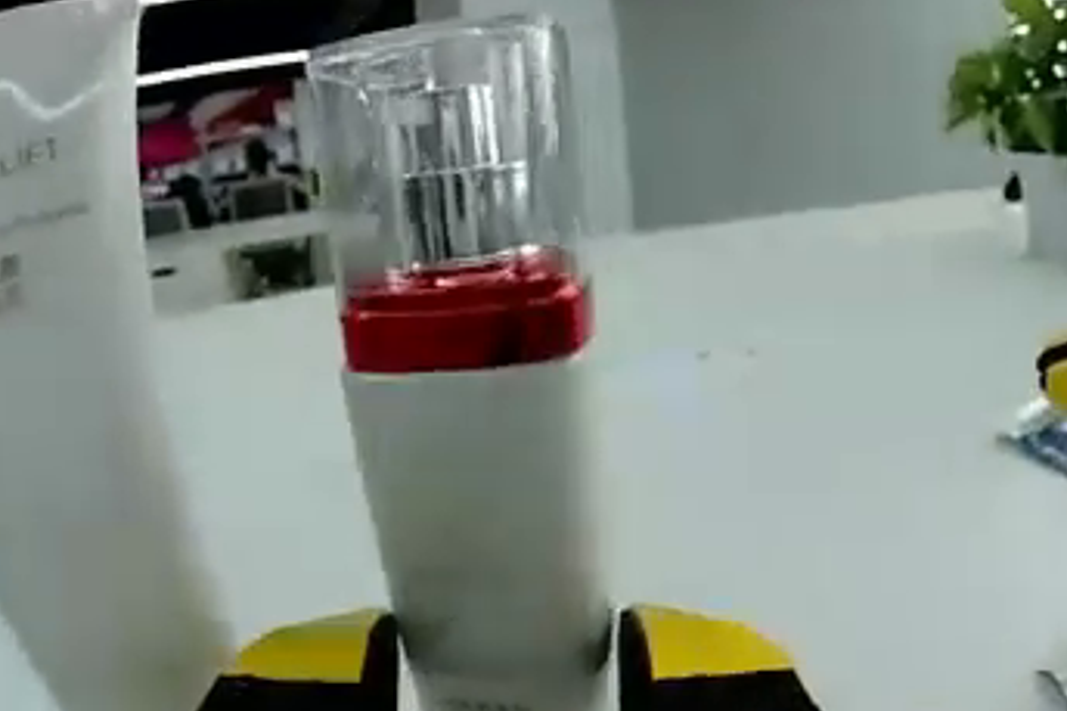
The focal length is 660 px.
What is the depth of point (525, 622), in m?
0.097
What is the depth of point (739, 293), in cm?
60.5
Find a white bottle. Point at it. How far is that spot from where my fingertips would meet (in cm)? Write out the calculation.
Where the fingertips would meet: at (478, 567), depth ≈ 12.4 cm
White bottle: at (448, 156), depth ≈ 8.3 cm
Ahead = object depth − fingertip depth = 8.3 − 12.4 = -4.1 cm
Right of the fingertips ≈ -0.3 cm
Down from the fingertips ≈ -7.1 cm
Straight-line distance = √(ahead² + right² + down²) = √((-4.1)² + (-0.3)² + (-7.1)²) = 8.2 cm
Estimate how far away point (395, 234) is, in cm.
8.9
